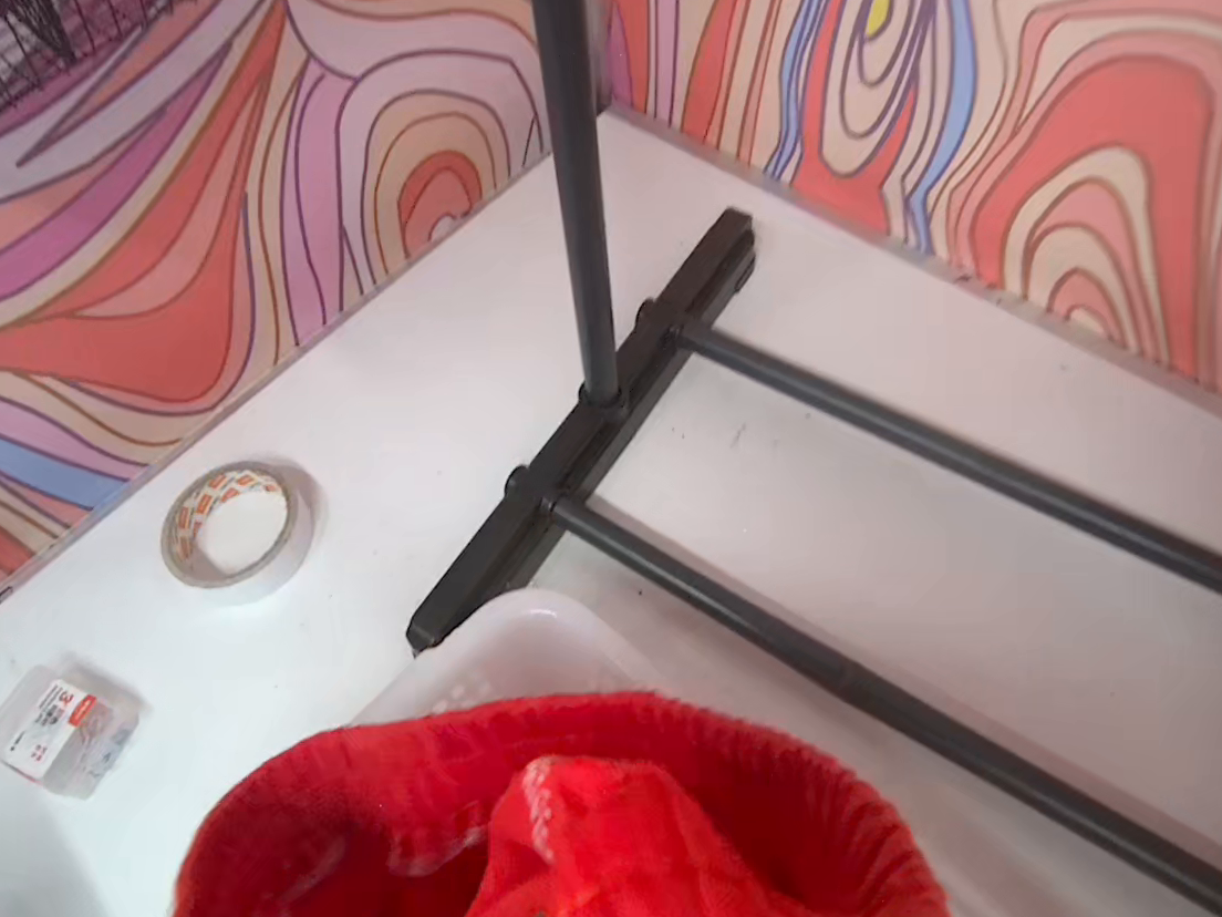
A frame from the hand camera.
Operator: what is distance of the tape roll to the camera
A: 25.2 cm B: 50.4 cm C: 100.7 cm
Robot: B
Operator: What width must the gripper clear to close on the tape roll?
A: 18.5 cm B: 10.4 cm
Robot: B
